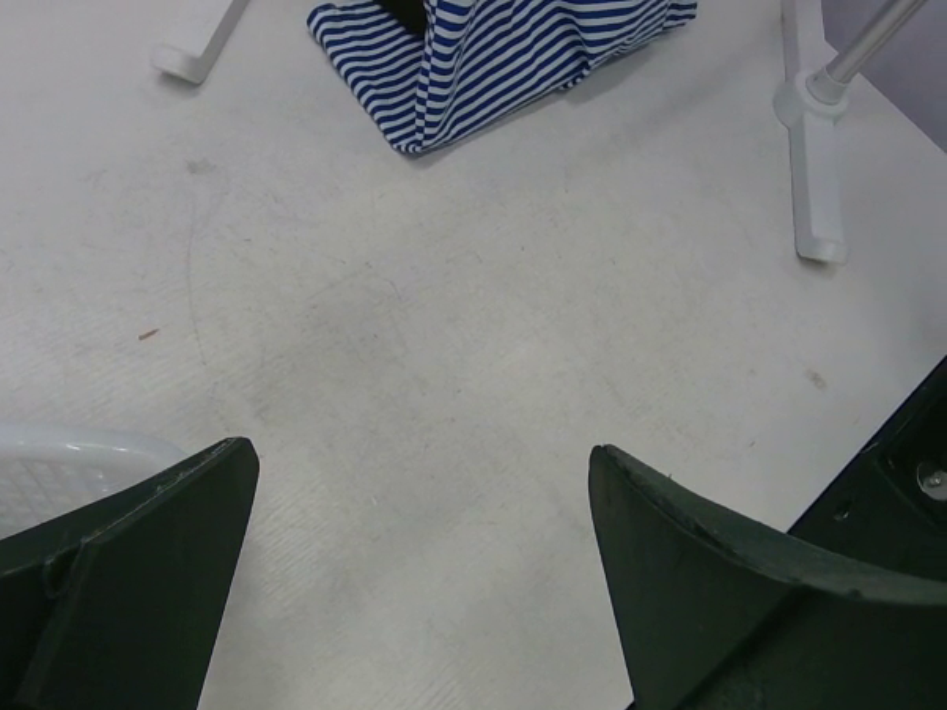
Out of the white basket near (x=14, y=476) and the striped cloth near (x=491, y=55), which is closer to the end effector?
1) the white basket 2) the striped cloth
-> 1
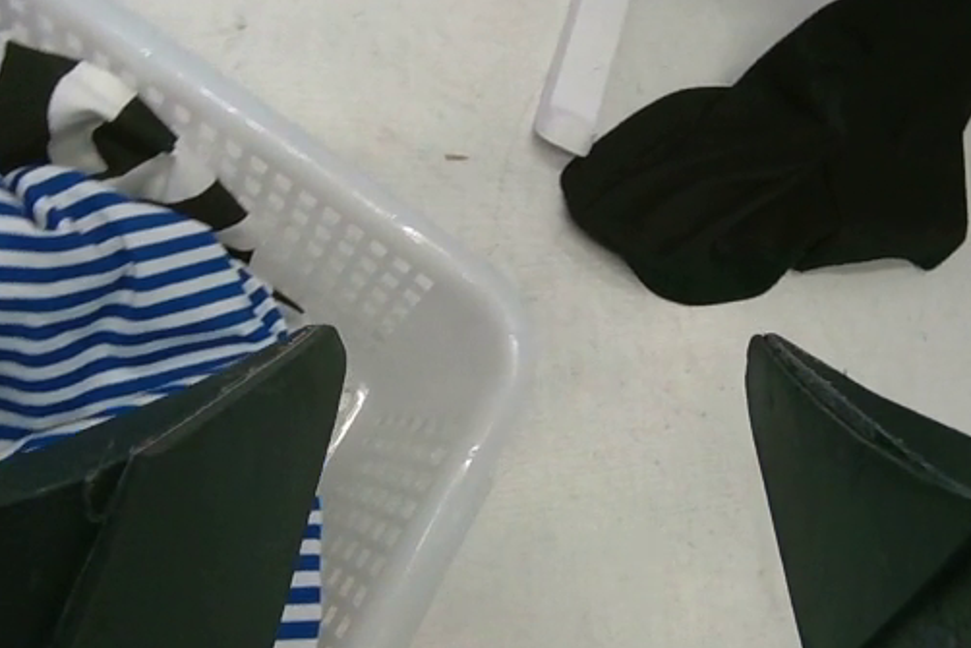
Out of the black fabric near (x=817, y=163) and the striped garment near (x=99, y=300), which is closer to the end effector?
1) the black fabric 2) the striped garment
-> 2
